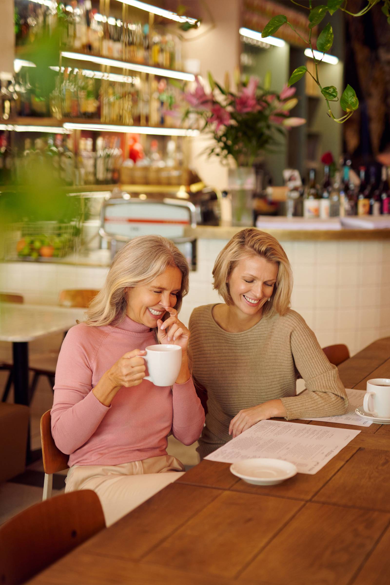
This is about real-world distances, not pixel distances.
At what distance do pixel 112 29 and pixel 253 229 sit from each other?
4363mm

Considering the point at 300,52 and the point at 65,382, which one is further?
the point at 300,52

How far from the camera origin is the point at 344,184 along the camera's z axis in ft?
15.0

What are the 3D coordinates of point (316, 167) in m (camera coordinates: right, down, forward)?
(1.47, -1.51, 7.89)

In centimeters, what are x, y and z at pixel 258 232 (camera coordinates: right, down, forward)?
(19, -18, 196)

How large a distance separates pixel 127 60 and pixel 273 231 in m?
2.69

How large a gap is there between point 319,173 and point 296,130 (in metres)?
0.81

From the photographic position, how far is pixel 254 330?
6.44 feet

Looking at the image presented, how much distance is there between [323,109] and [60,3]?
7775 millimetres

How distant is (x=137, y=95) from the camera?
600 cm

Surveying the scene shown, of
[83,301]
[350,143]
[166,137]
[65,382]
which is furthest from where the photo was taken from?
[350,143]

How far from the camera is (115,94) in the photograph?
1.05 m

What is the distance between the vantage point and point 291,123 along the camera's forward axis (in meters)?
3.98

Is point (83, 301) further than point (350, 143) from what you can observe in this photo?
No

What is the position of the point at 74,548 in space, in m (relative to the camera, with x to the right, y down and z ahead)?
(-0.20, 0.43, 1.10)

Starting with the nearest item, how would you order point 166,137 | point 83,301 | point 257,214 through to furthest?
point 83,301 < point 257,214 < point 166,137

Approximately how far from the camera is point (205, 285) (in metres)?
4.03

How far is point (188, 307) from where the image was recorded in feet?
13.5

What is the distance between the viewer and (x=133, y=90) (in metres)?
5.93

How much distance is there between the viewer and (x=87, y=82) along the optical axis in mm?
454

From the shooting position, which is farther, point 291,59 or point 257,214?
point 291,59

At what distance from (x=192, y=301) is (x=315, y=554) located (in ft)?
10.4

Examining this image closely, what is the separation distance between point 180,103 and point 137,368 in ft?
17.0
